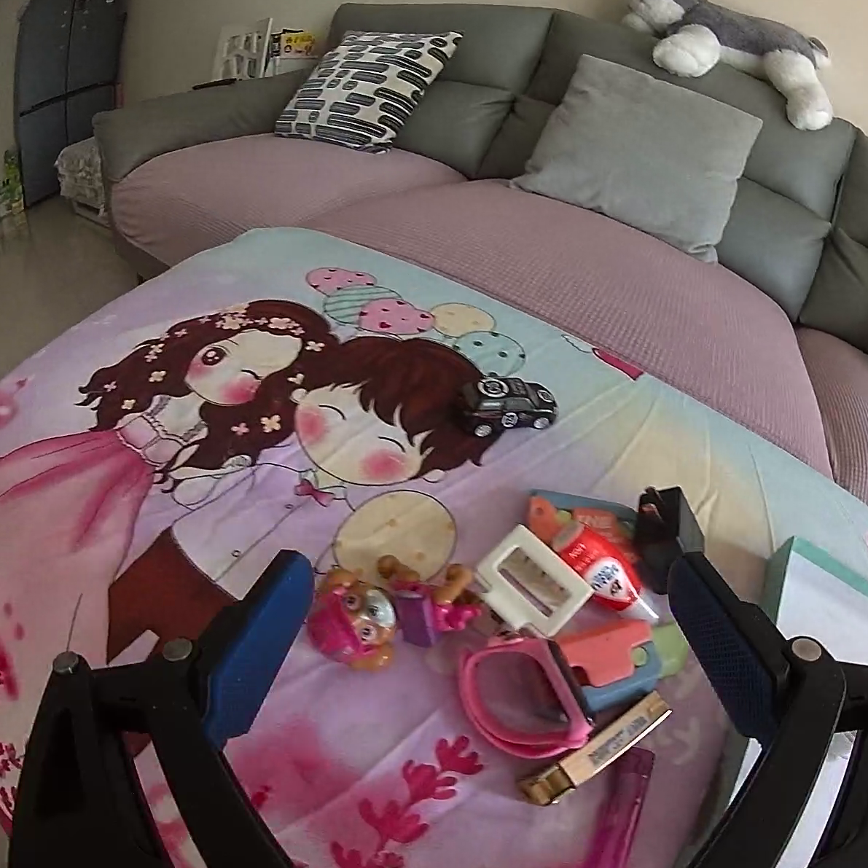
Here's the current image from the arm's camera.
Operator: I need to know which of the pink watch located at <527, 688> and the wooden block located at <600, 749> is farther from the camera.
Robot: pink watch
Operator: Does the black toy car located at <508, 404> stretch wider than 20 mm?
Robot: yes
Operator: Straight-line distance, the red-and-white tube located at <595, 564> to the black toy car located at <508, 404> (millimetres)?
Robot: 120
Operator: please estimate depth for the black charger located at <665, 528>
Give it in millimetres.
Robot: 219
